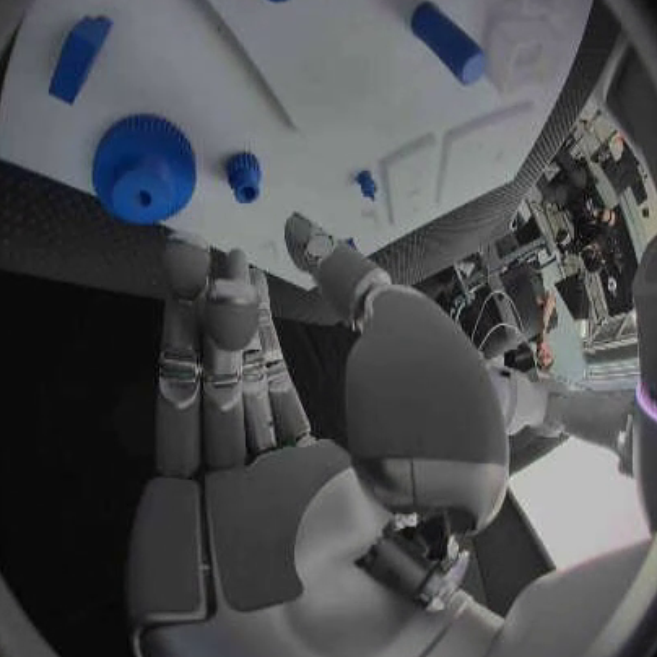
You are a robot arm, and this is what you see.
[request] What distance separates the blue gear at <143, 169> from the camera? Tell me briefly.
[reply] Roughly 71 mm from the viewpoint.
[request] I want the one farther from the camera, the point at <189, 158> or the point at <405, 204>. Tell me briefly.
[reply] That's the point at <405, 204>.
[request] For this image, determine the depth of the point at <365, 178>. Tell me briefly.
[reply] Close to 169 mm.
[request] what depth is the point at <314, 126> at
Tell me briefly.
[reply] The camera is 110 mm from the point at <314, 126>.
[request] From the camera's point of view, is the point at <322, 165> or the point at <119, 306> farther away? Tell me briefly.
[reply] The point at <119, 306> is the farther one.
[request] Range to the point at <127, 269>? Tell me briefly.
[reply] About 150 mm.
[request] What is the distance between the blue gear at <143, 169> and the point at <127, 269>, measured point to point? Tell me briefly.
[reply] Around 128 mm.
